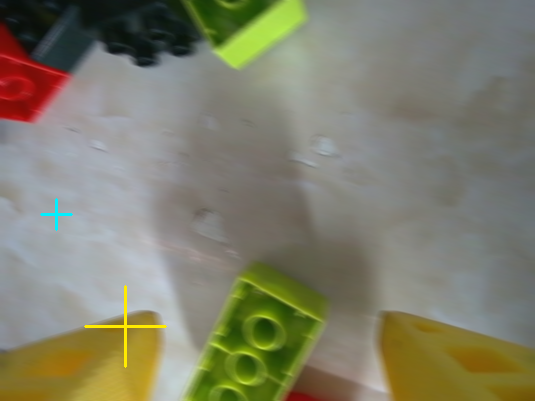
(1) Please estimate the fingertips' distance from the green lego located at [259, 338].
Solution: 2.7 cm
